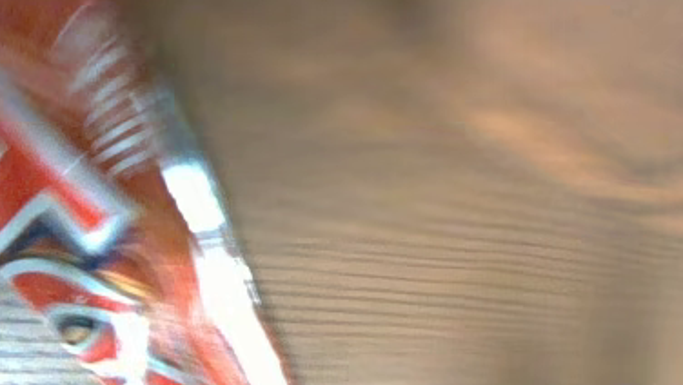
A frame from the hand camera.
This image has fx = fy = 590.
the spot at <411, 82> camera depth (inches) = 6.4
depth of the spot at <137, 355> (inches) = 5.5
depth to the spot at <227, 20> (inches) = 5.1
